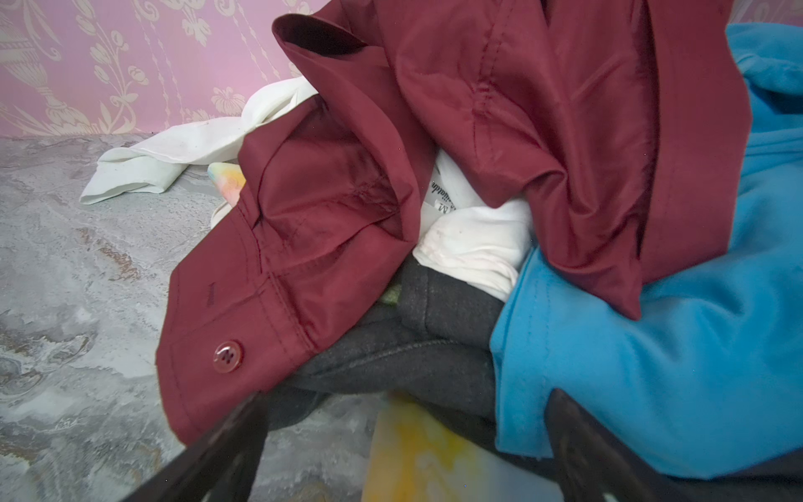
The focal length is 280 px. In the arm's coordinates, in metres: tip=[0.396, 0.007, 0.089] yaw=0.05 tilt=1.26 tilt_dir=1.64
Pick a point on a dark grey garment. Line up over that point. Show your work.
Dark grey garment: at (413, 356)
Going straight down, the gripper lands at: (406, 442)
Offset right in the picture ≈ 0.005 m
Offset up in the picture ≈ 0.022 m
Picture right, in the arm's axes = (cos(yaw), sin(yaw)) = (cos(0.05), sin(0.05)) = (0.999, 0.050)
Picture up, in the arm's axes = (-sin(yaw), cos(yaw)) = (-0.050, 0.999)
Move = offset right · picture right + offset up · picture up = 0.005 · (0.999, 0.050) + 0.022 · (-0.050, 0.999) = (0.004, 0.022) m
Goal = tip + move = (0.396, 0.007) + (0.004, 0.022) = (0.400, 0.029) m
Distance to move = √(0.004² + 0.022²) = 0.022 m
Lined up before moving (within 0.02 m)? 0.022 ≥ 0.02, so no
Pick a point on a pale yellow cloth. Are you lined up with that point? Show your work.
Pale yellow cloth: at (425, 456)
Going straight down, the gripper lands at: (406, 442)
Offset right in the picture ≈ 0.009 m
Offset up in the picture ≈ -0.005 m
Picture right, in the arm's axes = (cos(yaw), sin(yaw)) = (cos(0.05), sin(0.05)) = (0.999, 0.050)
Picture up, in the arm's axes = (-sin(yaw), cos(yaw)) = (-0.050, 0.999)
Move = offset right · picture right + offset up · picture up = 0.009 · (0.999, 0.050) + (-0.005) · (-0.050, 0.999) = (0.009, -0.005) m
Goal = tip + move = (0.396, 0.007) + (0.009, -0.005) = (0.405, 0.002) m
Distance to move = √(0.009² + (-0.005)²) = 0.010 m
Lined up (within 0.02 m)? 0.010 < 0.02, so yes
